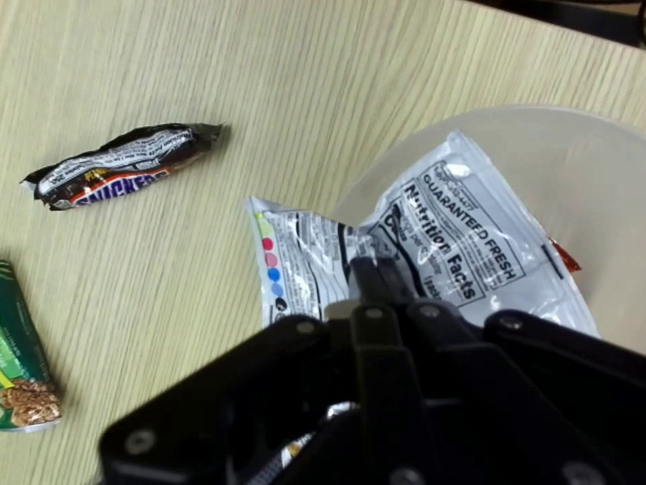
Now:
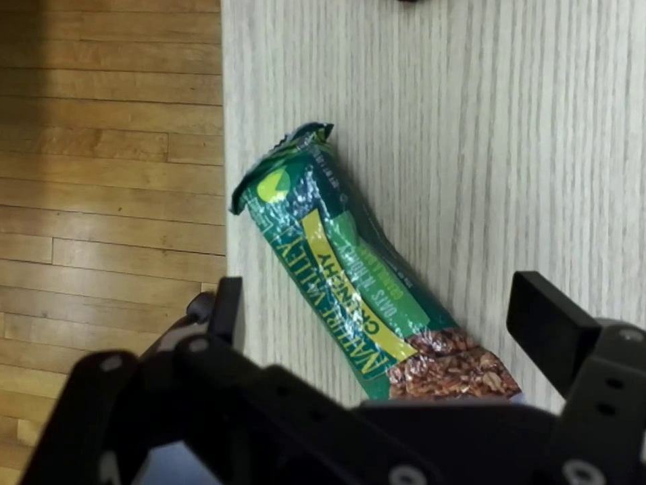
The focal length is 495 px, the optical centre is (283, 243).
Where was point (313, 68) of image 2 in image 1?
[15, 215]
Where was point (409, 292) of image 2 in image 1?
[16, 358]
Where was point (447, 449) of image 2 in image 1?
on the gripper
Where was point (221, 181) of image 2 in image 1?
hidden
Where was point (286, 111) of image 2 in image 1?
out of view
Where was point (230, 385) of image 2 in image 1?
on the gripper
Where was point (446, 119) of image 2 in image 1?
[76, 270]
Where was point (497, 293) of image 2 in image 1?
[82, 366]
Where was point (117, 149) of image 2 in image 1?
hidden
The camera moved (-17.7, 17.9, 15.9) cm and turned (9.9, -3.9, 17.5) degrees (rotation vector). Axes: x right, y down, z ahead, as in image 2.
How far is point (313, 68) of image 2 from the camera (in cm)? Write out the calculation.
Match in image 1: (15, 215)
Lens distortion: small
Corrected for the turn = (15, 215) rotated by (-9.9, 3.9, -17.5) degrees = (69, 375)
Disparity in y = 375 − 68 = 307 px
Pixels from centre = 375 − 243 = 132 px
Depth = (focal length × move down − pixels from centre × move ahead) / disparity = (495 × 17.9 − 132 × 15.9) / 307 = (8860.5 − 2098.8) / 307 = 6761.7 / 307 = 22.0 cm
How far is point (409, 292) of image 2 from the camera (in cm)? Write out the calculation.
Match in image 1: (16, 358)
Lens distortion: small
Corrected for the turn = (16, 358) rotated by (-9.9, 3.9, -17.5) degrees = (102, 521)
Disparity in x = 102 − 409 = -307 px
Pixels from centre = 102 − 283 = -181 px
Depth = (focal length × move right − pixels from centre × move ahead) / disparity = (495 × (-17.7) − (-181) × 15.9) / (-307) = (-8761.5 − (-2877.9)) / (-307) = -5883.6 / (-307) = 19.2 cm
